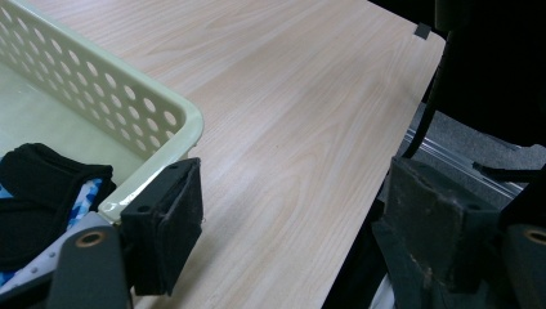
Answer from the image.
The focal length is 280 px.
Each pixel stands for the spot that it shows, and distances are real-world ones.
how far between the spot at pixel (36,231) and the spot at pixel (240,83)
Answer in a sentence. The real-world distance between the spot at pixel (36,231) and the spot at pixel (240,83) is approximately 20.4 cm.
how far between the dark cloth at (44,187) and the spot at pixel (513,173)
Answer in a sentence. The real-world distance between the dark cloth at (44,187) and the spot at pixel (513,173) is approximately 171.5 cm.
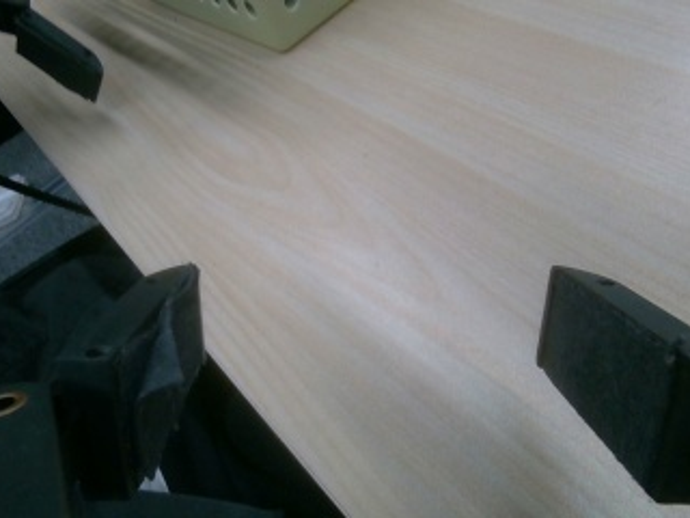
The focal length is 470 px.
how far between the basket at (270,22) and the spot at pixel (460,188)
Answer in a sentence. The real-world distance between the basket at (270,22) and the spot at pixel (460,188) is approximately 12.4 cm.
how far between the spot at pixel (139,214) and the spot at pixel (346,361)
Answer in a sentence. The real-world distance between the spot at pixel (139,214) and the spot at pixel (346,361) is approximately 11.3 cm.
